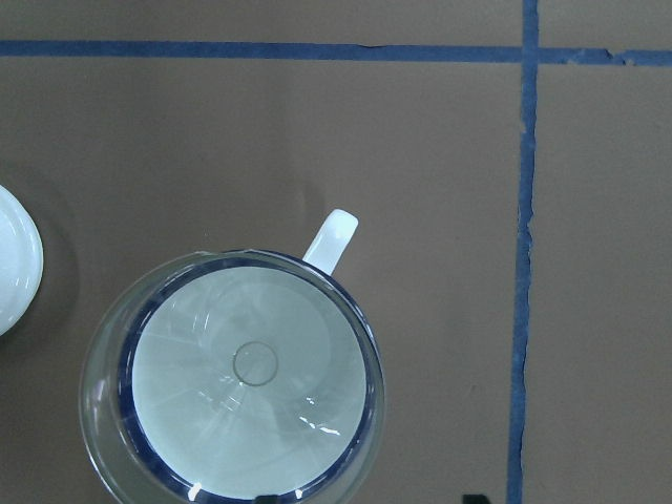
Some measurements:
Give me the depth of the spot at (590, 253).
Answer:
About 29.6 cm.
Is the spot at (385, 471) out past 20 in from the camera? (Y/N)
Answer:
N.
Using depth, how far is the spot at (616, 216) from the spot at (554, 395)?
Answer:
About 11.5 cm.
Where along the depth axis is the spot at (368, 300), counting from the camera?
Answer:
About 29.9 cm.
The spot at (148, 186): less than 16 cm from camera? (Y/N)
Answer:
N.
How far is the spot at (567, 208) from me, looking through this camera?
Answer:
About 29.6 cm.
